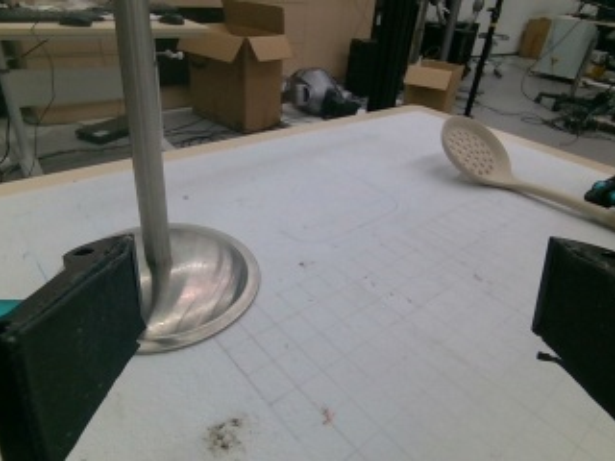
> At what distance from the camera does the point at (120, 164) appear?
48 cm.
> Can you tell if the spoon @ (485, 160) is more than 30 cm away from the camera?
Yes.
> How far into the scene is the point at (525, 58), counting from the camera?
451 cm.
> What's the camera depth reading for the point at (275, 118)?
248 cm.
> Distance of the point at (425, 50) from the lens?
359 cm.
